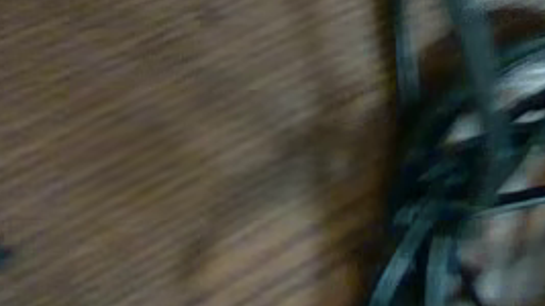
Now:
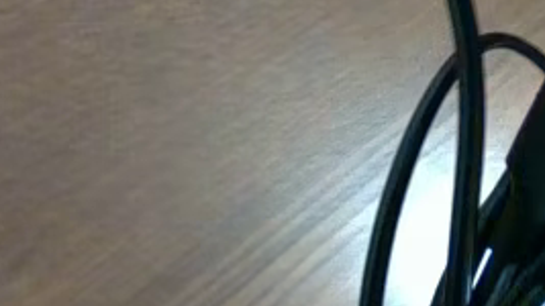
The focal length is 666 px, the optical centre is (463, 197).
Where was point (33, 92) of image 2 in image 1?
out of view
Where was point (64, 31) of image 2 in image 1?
out of view
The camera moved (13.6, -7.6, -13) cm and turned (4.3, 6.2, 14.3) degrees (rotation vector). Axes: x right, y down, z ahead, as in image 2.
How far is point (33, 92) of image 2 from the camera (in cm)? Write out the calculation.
Same point in image 1: out of view, so can't triangulate
Depth ≈ 26.0 cm
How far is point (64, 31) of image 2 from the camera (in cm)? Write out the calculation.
Same point in image 1: out of view, so can't triangulate
Depth ≈ 26.7 cm
